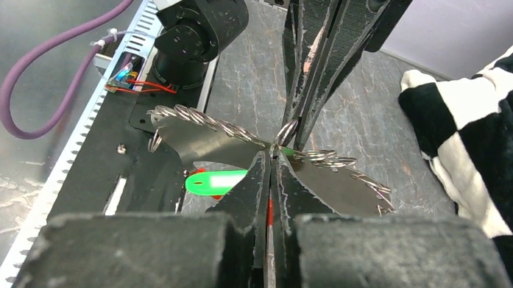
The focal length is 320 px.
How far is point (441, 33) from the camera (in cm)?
71.1
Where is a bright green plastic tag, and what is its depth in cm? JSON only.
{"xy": [207, 183], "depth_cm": 15.0}
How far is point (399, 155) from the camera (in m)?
0.526
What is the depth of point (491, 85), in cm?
49.6
